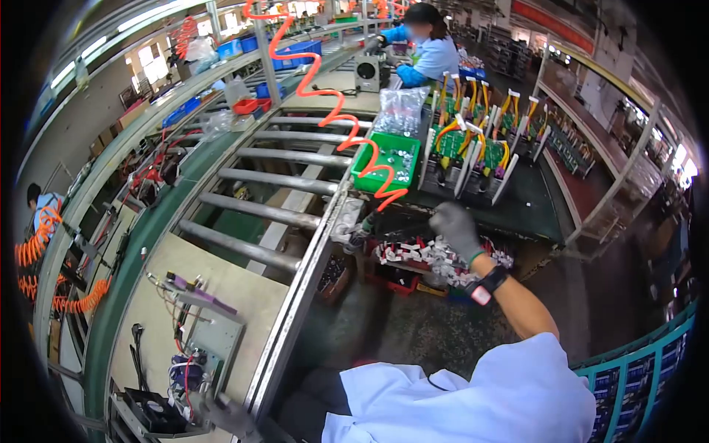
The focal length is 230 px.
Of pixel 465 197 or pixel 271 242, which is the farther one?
pixel 271 242

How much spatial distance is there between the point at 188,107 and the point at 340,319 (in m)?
2.062

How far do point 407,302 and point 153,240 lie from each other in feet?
4.282

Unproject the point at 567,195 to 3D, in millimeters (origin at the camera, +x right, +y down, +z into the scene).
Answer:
(1614, -238, 1211)

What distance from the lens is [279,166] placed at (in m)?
1.681

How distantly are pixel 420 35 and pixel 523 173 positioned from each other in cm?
115.4

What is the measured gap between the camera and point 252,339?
0.452 m

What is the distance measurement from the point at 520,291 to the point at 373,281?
0.957 m

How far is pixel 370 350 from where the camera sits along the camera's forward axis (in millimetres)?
1071

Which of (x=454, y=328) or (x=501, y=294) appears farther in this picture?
(x=454, y=328)

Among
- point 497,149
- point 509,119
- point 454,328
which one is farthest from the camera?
point 454,328

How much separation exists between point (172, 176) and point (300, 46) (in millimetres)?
2218

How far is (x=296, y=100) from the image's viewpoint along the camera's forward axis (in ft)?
4.006

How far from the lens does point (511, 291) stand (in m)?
0.353

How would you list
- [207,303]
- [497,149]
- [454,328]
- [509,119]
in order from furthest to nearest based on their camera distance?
[454,328], [509,119], [497,149], [207,303]

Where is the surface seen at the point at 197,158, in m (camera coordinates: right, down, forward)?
(-0.855, -0.356, 0.923)

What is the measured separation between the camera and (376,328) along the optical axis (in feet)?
3.813

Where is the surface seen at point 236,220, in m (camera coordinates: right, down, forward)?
(-0.777, -0.034, 1.276)

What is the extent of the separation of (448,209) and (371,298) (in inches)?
35.42

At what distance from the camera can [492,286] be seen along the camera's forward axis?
37.9 centimetres

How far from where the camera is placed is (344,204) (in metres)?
0.693

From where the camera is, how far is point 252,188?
5.737 ft

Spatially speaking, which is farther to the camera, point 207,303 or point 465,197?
point 465,197
